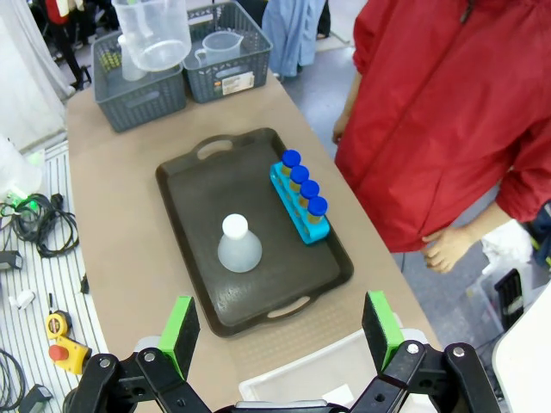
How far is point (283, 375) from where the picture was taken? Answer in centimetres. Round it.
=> 51 centimetres.
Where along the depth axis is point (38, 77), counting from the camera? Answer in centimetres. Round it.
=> 140 centimetres.
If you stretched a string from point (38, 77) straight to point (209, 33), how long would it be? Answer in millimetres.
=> 1397 millimetres.
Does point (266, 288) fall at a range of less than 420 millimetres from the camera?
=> No.
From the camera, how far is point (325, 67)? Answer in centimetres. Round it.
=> 220 centimetres.
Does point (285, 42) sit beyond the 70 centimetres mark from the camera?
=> Yes.
